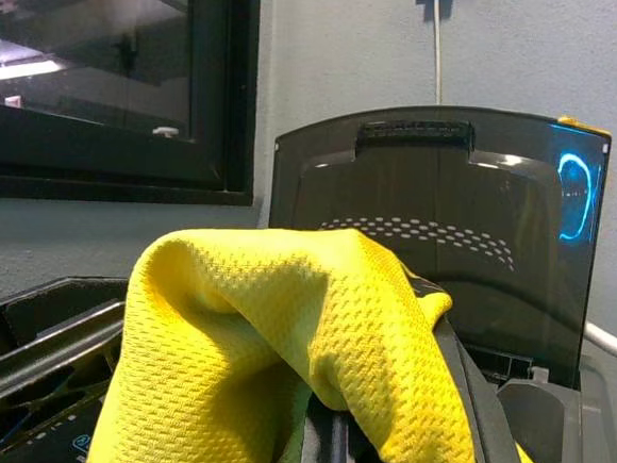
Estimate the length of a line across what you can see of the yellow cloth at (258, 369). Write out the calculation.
Real span ≈ 5.4 cm
Opposite edges: (116, 369), (447, 369)
Span in the image = 447 - 116 = 331 px
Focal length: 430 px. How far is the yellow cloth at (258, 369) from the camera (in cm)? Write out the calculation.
Depth = focal length × real span / span in the image = 430 × 5.4 / 331 = 7.0 cm
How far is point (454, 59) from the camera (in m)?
0.665
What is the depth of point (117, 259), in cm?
59.5
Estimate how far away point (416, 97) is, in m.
0.698
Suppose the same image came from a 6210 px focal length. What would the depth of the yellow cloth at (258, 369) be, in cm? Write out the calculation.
Depth = focal length × real span / span in the image = 6210 × 5.4 / 331 = 101.3 cm
